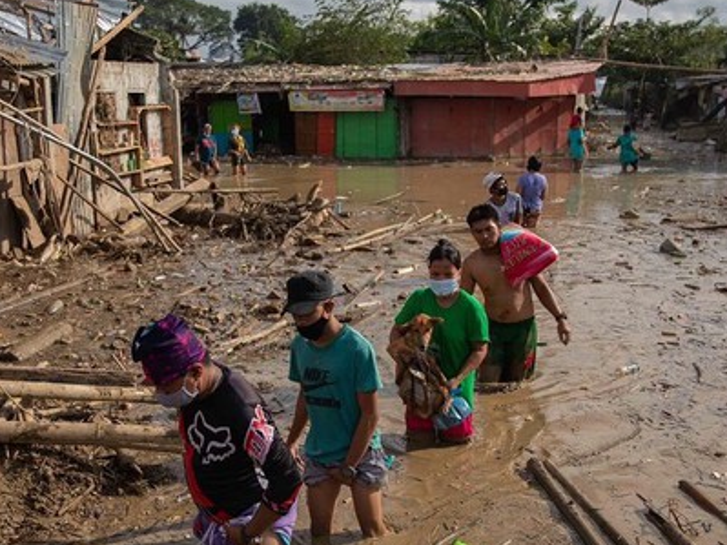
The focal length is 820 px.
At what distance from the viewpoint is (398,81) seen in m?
29.5

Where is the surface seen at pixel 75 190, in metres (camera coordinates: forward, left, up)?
(12.60, 4.38, 1.24)

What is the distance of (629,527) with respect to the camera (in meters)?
4.77

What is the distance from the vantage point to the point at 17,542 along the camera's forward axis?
462cm

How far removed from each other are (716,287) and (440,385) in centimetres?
677

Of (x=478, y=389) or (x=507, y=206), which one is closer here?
(x=478, y=389)

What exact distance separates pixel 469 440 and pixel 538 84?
80.9 ft

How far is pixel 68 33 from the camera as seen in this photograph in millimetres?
14433

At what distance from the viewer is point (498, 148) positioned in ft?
99.9

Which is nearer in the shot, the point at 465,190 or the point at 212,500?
the point at 212,500

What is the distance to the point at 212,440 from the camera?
3319mm

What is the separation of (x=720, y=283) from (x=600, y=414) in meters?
5.44

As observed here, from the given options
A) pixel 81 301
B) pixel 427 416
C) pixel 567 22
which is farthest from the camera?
pixel 567 22

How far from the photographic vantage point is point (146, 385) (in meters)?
5.76

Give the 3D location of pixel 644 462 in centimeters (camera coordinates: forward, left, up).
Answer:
(570, -197, -133)

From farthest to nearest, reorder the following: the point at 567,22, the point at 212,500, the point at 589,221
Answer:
the point at 567,22, the point at 589,221, the point at 212,500

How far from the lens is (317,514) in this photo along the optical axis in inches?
177

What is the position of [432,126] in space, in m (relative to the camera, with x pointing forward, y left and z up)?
(30.66, -2.56, 5.37)

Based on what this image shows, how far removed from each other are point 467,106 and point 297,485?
1099 inches

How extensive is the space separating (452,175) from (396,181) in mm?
2231

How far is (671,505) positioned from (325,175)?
21764mm

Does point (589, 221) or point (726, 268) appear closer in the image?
point (726, 268)

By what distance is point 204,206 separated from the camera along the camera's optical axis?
53.0ft
